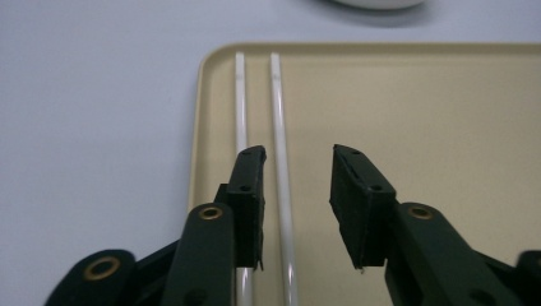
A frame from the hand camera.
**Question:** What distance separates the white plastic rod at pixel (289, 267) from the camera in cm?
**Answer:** Roughly 13.0 centimetres

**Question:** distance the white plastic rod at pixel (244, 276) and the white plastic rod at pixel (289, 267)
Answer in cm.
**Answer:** Roughly 2.1 centimetres

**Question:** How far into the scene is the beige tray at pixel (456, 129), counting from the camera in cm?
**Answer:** Roughly 19.4 centimetres

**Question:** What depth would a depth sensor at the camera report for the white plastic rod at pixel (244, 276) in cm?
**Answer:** Roughly 12.5 centimetres

